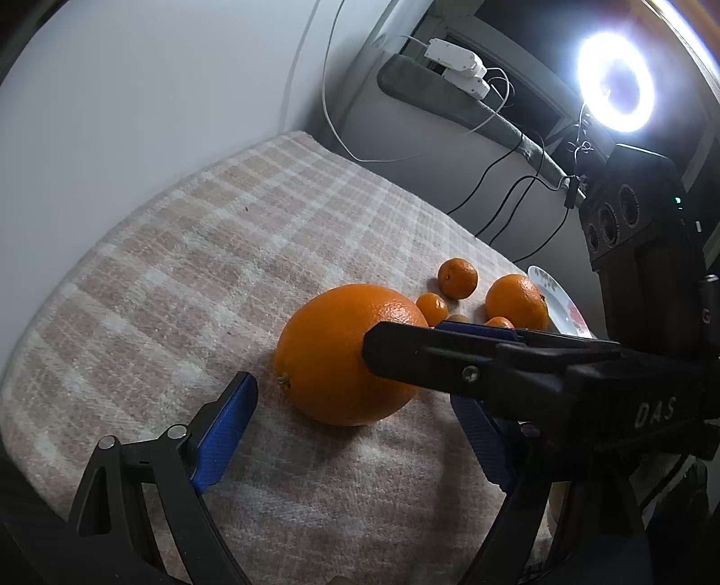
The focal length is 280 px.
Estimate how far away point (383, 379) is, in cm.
10.2
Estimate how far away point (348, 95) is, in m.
0.425
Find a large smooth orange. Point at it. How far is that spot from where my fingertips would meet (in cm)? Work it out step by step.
Where the fingertips would meet: pixel (354, 371), depth ≈ 13.1 cm
Large smooth orange: pixel (321, 370), depth ≈ 10.0 cm
Forward = object depth - fingertip depth = 10.0 - 13.1 = -3.1 cm
Right of the fingertips ≈ -1.2 cm
Down from the fingertips ≈ -0.8 cm
Distance = sqrt(forward^2 + right^2 + down^2) = sqrt((-3.1)^2 + (-1.2)^2 + (-0.8)^2) = 3.4 cm
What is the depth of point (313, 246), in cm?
20.8
